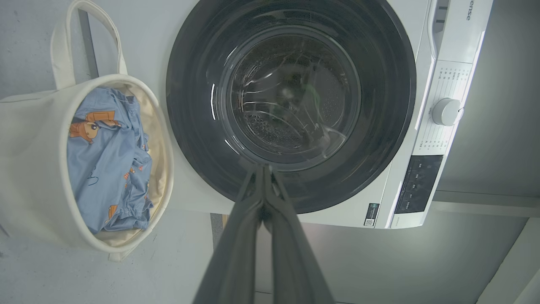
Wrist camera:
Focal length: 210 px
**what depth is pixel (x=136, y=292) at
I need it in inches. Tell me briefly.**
From the viewpoint of this photo, pixel (x=136, y=292) is 27.4 in away.

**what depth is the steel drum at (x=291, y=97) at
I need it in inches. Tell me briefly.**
From the viewpoint of this photo, the steel drum at (x=291, y=97) is 18.1 in away.

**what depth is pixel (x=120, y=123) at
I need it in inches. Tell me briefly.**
From the viewpoint of this photo, pixel (x=120, y=123) is 13.4 in away.

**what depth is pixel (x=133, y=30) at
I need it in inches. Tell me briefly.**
From the viewpoint of this photo, pixel (x=133, y=30) is 16.7 in away.

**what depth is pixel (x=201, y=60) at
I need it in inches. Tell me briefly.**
From the viewpoint of this photo, pixel (x=201, y=60) is 16.0 in away.

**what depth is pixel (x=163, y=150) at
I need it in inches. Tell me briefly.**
From the viewpoint of this photo, pixel (x=163, y=150) is 19.2 in away.

